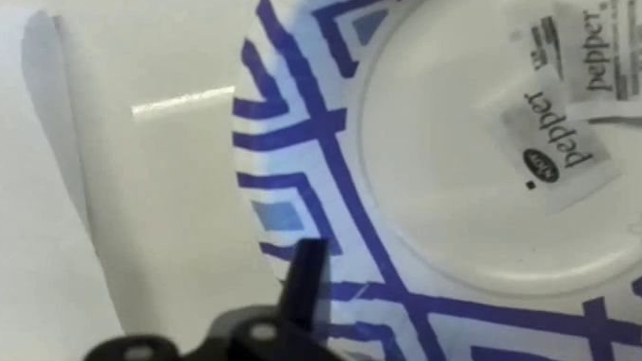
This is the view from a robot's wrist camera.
### In three-dimensional space, how far apart are the white plate seen at (436, 163) and the surface at (349, 287), in centimeters? Reply in plain English.
The white plate seen at (436, 163) and the surface at (349, 287) sit about 4.5cm from each other.

### Which of the two, the pepper sachet seen at (618, 44) or the white plate seen at (436, 163), is further from the camera? Reply in plain English.
In terms of distance to the camera, between the pepper sachet seen at (618, 44) and the white plate seen at (436, 163) the larger belongs to the white plate.

### I'd like to know which is nearer the camera: the surface at (349, 287) or the surface at (175, 236). Reply in plain English.
Looking at the surface at (349, 287) and the surface at (175, 236), what sits nearer the lens is the surface at (349, 287).

